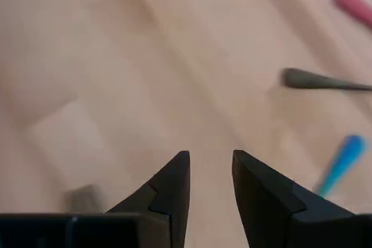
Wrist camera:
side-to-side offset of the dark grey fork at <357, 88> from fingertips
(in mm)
156 millimetres to the right
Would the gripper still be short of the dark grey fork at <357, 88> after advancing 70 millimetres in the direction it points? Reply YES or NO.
YES
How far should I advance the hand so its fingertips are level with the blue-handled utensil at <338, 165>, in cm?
11.1 centimetres
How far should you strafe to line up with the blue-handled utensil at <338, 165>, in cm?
12.8 centimetres to the right
